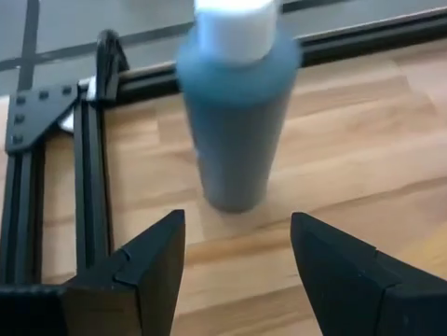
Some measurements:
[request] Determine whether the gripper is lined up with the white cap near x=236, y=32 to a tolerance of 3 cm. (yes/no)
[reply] No.
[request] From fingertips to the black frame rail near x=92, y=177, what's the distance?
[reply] 0.155 m.
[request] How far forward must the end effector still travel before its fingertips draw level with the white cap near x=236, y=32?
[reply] 0.014 m.
